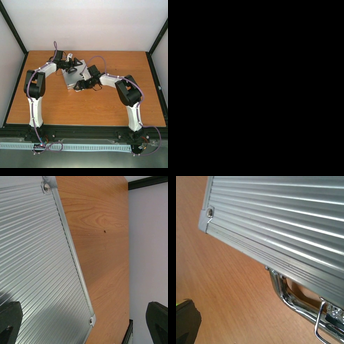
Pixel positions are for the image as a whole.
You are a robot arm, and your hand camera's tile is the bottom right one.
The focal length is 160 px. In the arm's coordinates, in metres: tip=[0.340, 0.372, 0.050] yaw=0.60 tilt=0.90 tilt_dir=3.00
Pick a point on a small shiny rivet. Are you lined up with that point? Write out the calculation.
Small shiny rivet: at (209, 212)
Spot straight below the gripper: (301, 301)
Error right in the picture: about -0.031 m
Error up in the picture: about 0.060 m
Picture right, in the arm's axes = (cos(yaw), sin(yaw)) = (cos(0.60), sin(0.60)) = (0.825, 0.565)
Picture up, in the arm's axes = (-sin(yaw), cos(yaw)) = (-0.565, 0.825)
Move = error right * picture right + error up * picture up = -0.031 * (0.825, 0.565) + 0.060 * (-0.565, 0.825) = (-0.059, 0.032) m
Goal = tip + move = (0.340, 0.372) + (-0.059, 0.032) = (0.281, 0.404) m
Distance to move = sqrt((-0.059)^2 + 0.032^2) = 0.067 m
Lined up (within 0.02 m)? 0.067 >= 0.02, so no
